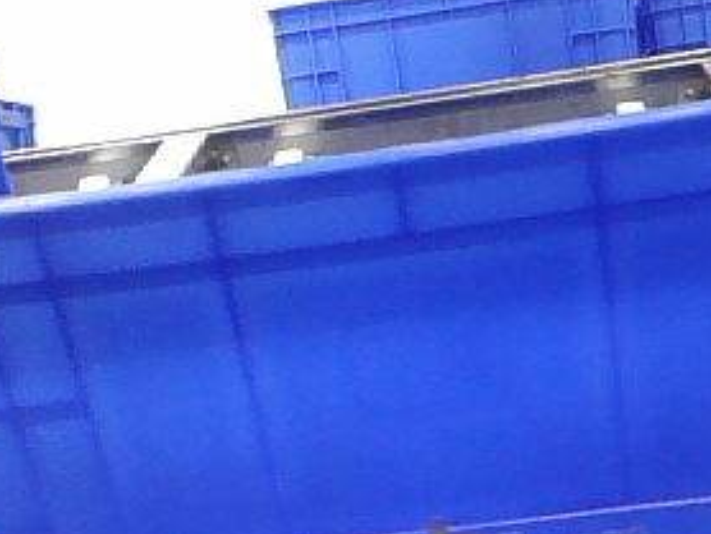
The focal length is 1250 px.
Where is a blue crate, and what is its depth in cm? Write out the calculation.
Position in the image: (548, 19)
Opposite edges: (281, 60), (632, 5)
Span in pixels = √((632 − 281)² + (60 − 5)²) = 355 px
Real span ≈ 40.0 cm
Depth = focal length × real span ÷ span in pixels = 1250 × 40.0 ÷ 355 = 140.8 cm
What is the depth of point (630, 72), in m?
1.07
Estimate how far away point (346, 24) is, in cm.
141.4
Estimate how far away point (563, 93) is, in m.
1.07
